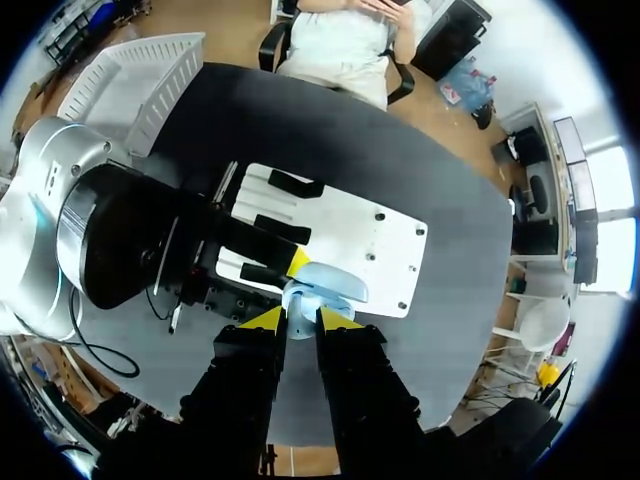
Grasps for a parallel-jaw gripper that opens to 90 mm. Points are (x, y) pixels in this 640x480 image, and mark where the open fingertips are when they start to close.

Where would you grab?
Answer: [[289, 203], [298, 173]]

